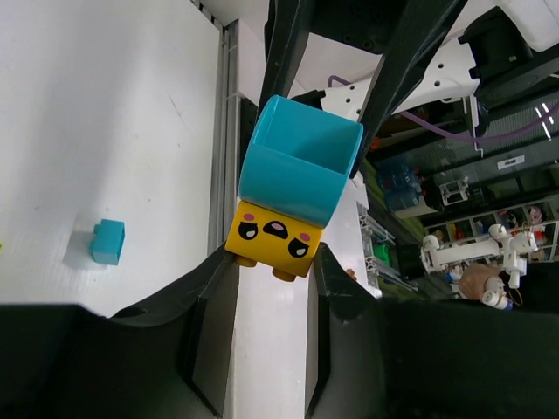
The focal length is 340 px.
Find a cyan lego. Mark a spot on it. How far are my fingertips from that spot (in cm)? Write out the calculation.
Where the fingertips would meet: pixel (265, 251), depth ≈ 14.9 cm
Cyan lego: pixel (106, 248), depth ≈ 29.3 cm
Forward = object depth - fingertip depth = 29.3 - 14.9 = 14.4 cm
Right of the fingertips ≈ -14.3 cm
Down from the fingertips ≈ 1.4 cm
Distance = sqrt(forward^2 + right^2 + down^2) = sqrt(14.4^2 + (-14.3)^2 + 1.4^2) = 20.3 cm
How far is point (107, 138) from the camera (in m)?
0.36
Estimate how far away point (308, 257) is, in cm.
12.0
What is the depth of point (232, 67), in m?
0.61
